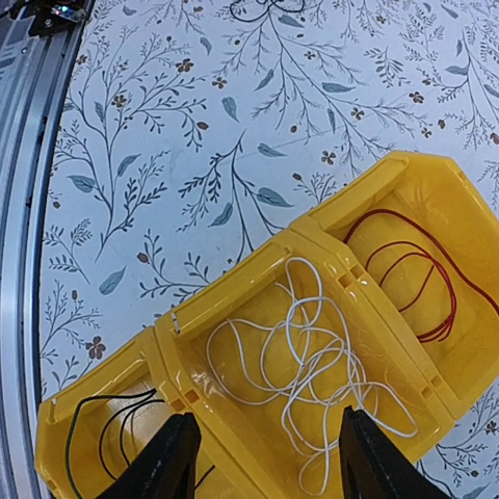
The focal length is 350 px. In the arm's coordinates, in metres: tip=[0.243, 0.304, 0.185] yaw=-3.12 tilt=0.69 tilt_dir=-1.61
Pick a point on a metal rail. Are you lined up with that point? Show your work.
Metal rail: at (1, 208)
Going straight down, the gripper lands at: (254, 370)
Error right in the picture: about -0.252 m
Error up in the picture: about 0.140 m
Picture right, in the arm's axes = (cos(yaw), sin(yaw)) = (cos(-3.12), sin(-3.12)) = (-1.000, -0.022)
Picture up, in the arm's axes = (-sin(yaw), cos(yaw)) = (0.022, -1.000)
Move = error right * picture right + error up * picture up = -0.252 * (-1.000, -0.022) + 0.140 * (0.022, -1.000) = (0.255, -0.134) m
New position = tip + move = (0.243, 0.304) + (0.255, -0.134) = (0.498, 0.170) m
Distance to move = sqrt(0.255^2 + (-0.134)^2) = 0.288 m
Lined up (within 0.02 m)? 0.288 >= 0.02, so no
